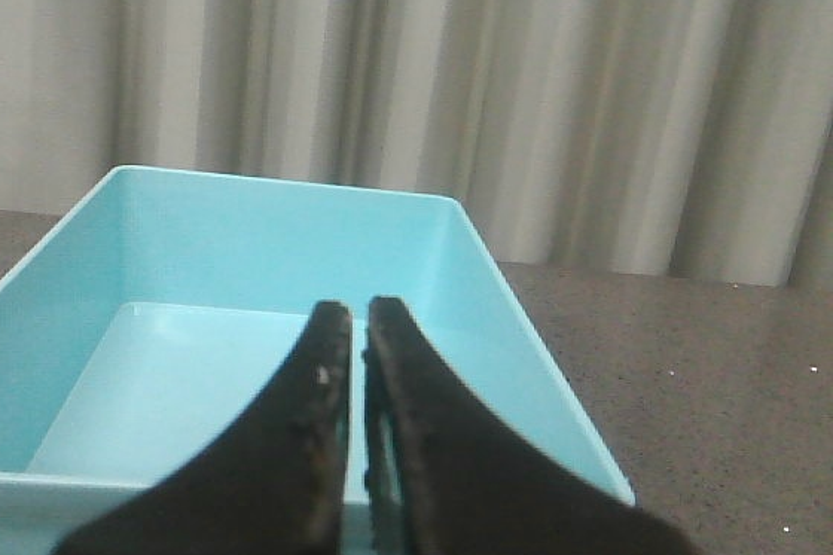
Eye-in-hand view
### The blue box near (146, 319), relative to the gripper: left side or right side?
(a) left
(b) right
a

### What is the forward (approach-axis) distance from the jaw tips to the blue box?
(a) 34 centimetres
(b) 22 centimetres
a

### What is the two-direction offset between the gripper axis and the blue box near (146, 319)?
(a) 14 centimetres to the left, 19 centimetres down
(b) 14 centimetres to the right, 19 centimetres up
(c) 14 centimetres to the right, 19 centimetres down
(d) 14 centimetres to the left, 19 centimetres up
a

